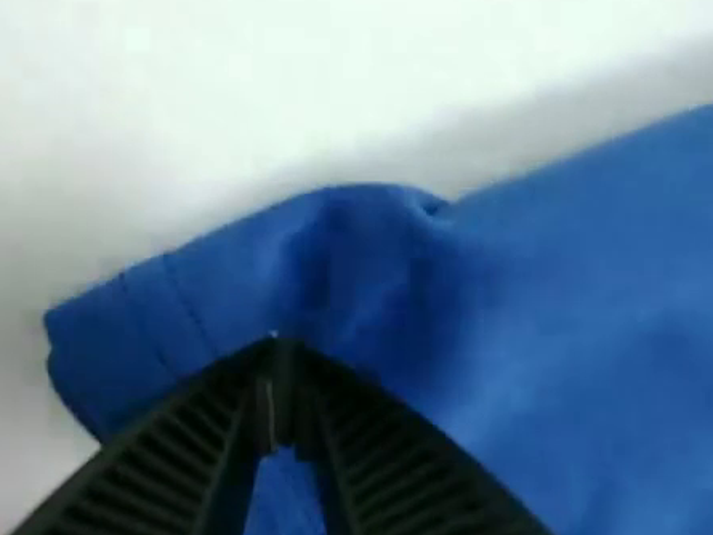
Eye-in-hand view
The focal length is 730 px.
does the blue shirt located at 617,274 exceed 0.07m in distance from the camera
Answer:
yes
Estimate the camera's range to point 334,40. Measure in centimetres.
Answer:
about 12cm
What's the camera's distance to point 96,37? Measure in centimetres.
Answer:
about 12cm
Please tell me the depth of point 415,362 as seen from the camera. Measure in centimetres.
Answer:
about 13cm
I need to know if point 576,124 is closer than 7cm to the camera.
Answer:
no
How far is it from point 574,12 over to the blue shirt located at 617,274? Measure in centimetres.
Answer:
about 5cm
